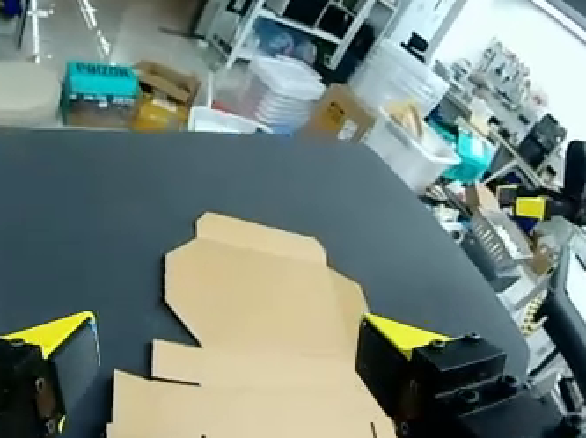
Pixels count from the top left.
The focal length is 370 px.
(1) What's the distance from my viewpoint to the box at (264,419)?
Solution: 0.30 metres.
(2) How far from the camera would you say the surface at (497,20) is?
Solution: 4.03 metres.
(3) Is the surface at (380,53) further back in the scene than the surface at (298,23)? Answer yes or no.
Solution: No.
(4) Compared with the surface at (129,11), is the surface at (424,69) farther from the camera? Answer yes or no.
Solution: No.
